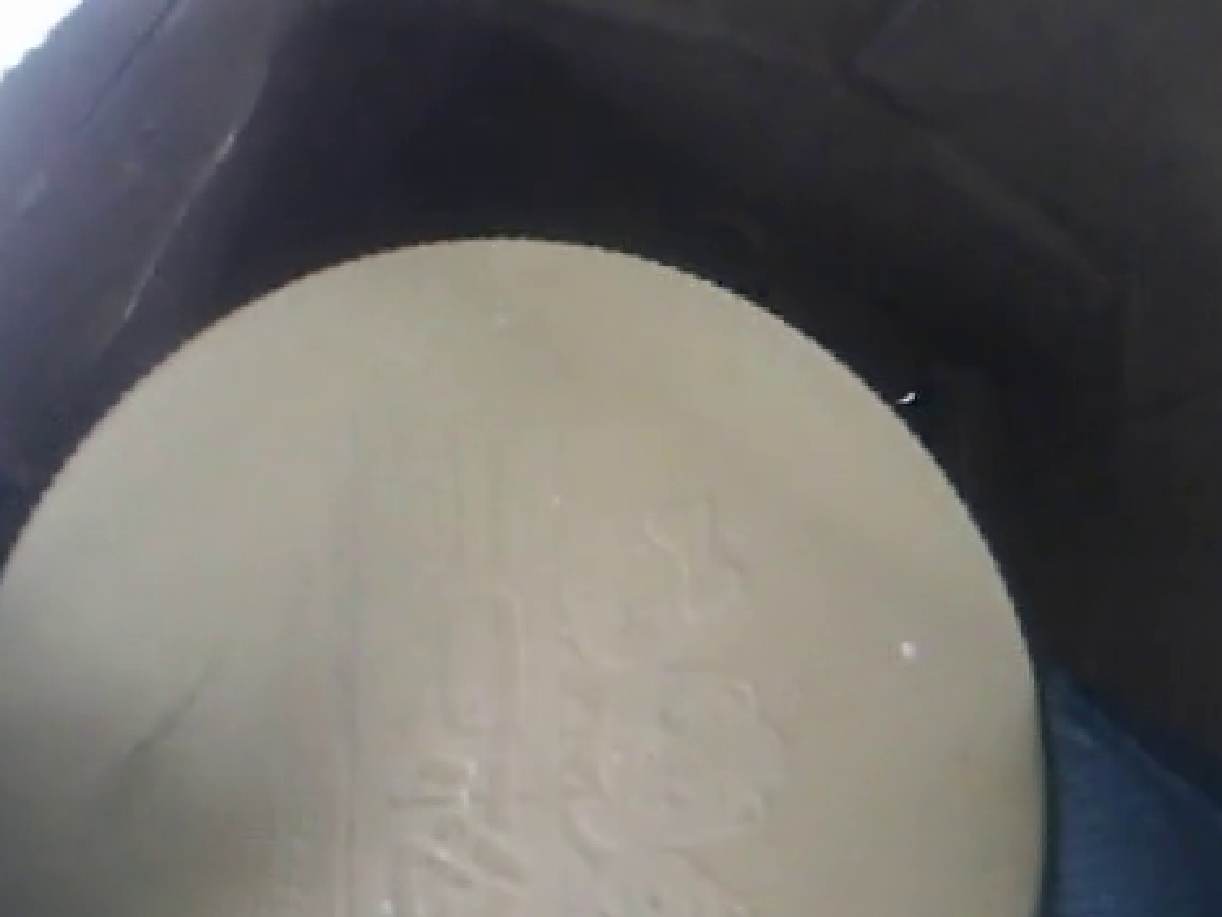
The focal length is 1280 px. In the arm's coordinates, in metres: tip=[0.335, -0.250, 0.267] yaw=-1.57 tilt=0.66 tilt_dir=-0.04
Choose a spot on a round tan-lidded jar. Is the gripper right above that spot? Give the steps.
Round tan-lidded jar: pixel (493, 683)
Going straight down, the gripper lands at: (507, 759)
Offset right in the image ~ -0.002 m
Offset up in the image ~ 0.005 m
Image right, in the arm's axes = (cos(yaw), sin(yaw)) = (cos(-1.57), sin(-1.57)) = (0.001, -1.000)
Image up, in the arm's axes = (-sin(yaw), cos(yaw)) = (1.000, 0.001)
Move = offset right * image right + offset up * image up = -0.002 * (0.001, -1.000) + 0.005 * (1.000, 0.001) = (0.005, 0.002) m
Goal = tip + move = (0.335, -0.250) + (0.005, 0.002) = (0.340, -0.248) m
Distance to move = sqrt(0.005**2 + 0.002**2) = 0.005 m
Lined up (within 0.02 m)? 0.005 < 0.02, so yes
